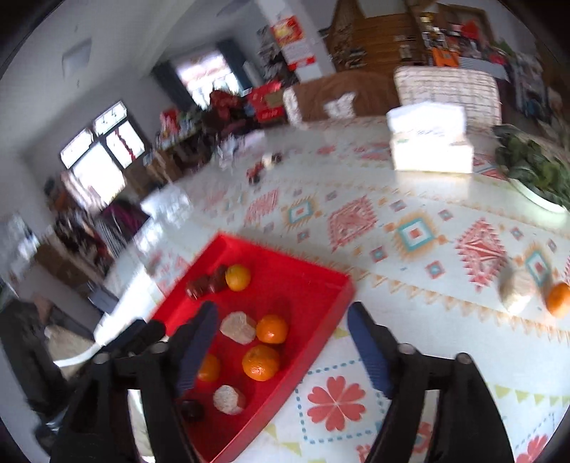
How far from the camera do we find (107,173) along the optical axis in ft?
11.326

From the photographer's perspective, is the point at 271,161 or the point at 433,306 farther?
the point at 271,161

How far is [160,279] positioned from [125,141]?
17.039ft

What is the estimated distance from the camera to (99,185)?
334.5 centimetres

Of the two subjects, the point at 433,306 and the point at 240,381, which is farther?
the point at 240,381

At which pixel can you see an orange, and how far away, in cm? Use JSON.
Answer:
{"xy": [271, 329], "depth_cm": 20.1}

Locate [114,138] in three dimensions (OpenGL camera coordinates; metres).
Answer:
(-3.719, 2.400, -3.370)

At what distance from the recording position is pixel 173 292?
30.7cm

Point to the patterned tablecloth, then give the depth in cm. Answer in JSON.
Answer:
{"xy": [409, 227], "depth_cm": 24.2}

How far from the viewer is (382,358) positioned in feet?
0.225

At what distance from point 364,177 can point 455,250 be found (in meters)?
0.203

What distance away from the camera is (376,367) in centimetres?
7.2

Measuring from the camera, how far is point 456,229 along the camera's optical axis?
0.676 ft

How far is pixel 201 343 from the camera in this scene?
86 mm

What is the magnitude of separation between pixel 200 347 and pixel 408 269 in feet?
0.703

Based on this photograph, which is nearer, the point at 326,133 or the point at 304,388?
the point at 304,388

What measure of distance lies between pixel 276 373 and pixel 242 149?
0.766 m

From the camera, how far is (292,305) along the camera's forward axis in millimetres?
241

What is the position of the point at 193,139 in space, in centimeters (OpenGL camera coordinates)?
(-161.1, 195.7, -346.4)
